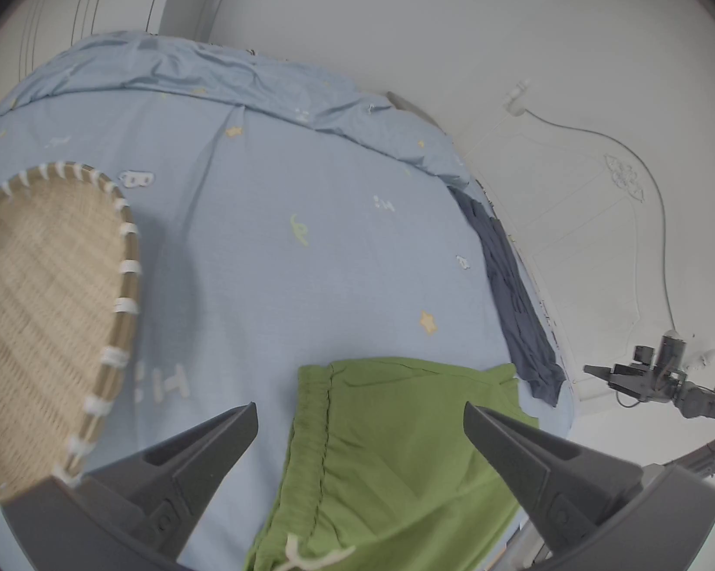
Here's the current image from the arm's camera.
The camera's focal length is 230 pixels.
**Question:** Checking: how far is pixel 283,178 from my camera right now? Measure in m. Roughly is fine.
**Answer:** about 0.32 m

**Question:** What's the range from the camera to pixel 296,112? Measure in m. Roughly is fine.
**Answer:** about 0.42 m

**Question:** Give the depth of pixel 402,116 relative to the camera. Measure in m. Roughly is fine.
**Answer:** about 0.64 m

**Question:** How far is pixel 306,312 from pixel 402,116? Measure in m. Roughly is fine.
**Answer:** about 0.74 m

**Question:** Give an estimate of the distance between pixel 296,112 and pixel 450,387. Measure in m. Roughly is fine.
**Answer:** about 0.59 m

